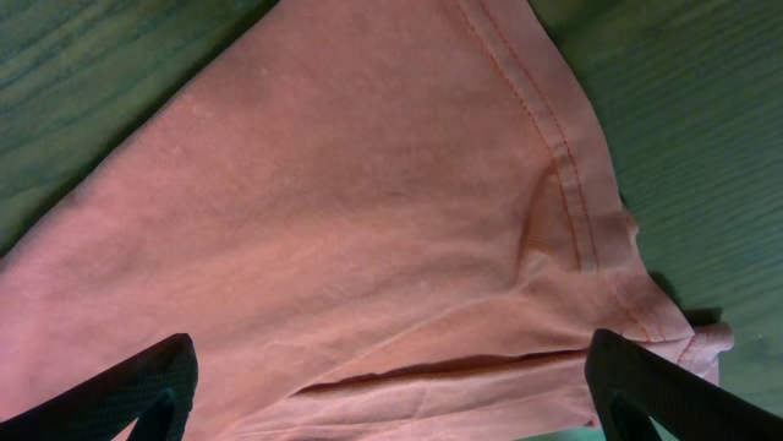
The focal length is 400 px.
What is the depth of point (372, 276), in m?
0.181
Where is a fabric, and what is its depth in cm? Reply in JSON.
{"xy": [351, 218], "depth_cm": 16.5}
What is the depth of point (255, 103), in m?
0.139
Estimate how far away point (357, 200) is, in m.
0.161
